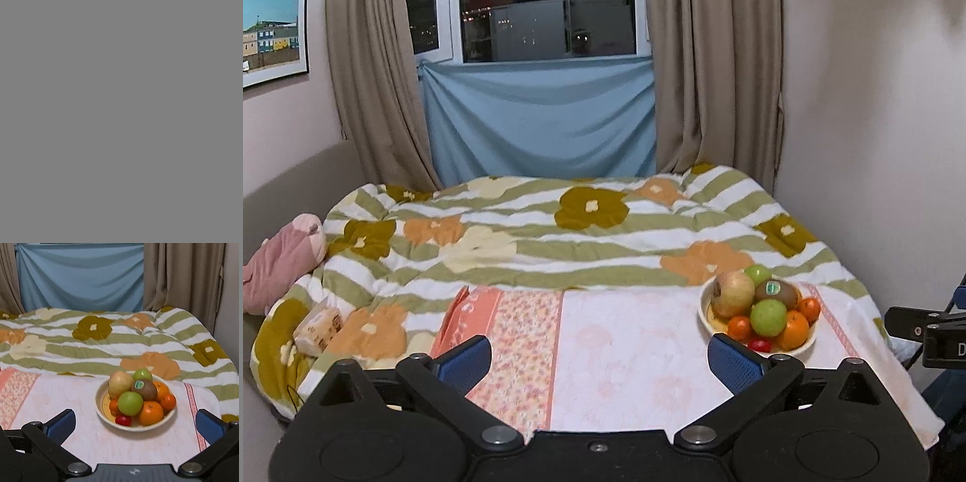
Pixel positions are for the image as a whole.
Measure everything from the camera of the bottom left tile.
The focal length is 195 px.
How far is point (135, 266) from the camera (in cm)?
148.6
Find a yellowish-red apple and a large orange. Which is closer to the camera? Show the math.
Yellowish-red apple: pixel (120, 384), depth ≈ 45.7 cm
Large orange: pixel (151, 412), depth ≈ 40.9 cm
Compare the depths: 40.9 < 45.7
Answer: large orange
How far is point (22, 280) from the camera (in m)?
1.462
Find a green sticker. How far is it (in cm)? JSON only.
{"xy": [139, 384], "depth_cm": 43.5}
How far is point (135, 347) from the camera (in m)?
1.022
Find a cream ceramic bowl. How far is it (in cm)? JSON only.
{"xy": [103, 413], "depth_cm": 43.9}
